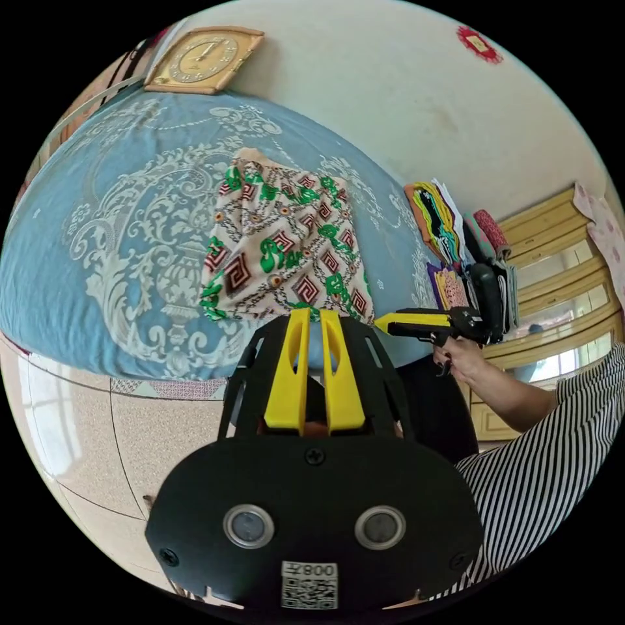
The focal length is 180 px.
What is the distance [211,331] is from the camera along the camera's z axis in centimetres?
23.0

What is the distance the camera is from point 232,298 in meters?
0.232

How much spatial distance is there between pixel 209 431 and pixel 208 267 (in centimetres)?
81.7

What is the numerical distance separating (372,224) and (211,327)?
60.7 centimetres

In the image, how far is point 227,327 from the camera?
9.54 inches

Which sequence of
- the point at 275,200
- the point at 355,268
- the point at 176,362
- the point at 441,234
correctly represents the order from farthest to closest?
1. the point at 441,234
2. the point at 355,268
3. the point at 275,200
4. the point at 176,362

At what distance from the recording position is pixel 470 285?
3.391ft

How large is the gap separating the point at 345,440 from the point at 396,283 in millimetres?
578

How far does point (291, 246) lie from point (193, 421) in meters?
0.859

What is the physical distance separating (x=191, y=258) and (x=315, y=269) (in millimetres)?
224

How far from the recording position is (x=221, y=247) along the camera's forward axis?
9.95 inches

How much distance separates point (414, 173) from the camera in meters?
0.955

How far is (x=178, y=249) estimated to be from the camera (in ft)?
0.757

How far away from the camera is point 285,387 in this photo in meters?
0.073

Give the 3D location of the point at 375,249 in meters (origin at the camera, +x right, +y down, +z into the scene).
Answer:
(0.195, -0.214, 0.536)

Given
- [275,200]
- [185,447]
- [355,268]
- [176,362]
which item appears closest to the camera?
[176,362]

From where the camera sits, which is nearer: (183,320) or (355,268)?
(183,320)

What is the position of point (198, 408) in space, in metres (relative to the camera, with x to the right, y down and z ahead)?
(-0.529, 0.415, 0.676)

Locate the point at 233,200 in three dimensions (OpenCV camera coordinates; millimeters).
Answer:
(-152, -220, 284)

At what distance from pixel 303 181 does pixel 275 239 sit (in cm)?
25.5

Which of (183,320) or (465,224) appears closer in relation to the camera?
(183,320)

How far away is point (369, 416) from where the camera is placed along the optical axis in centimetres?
6.3
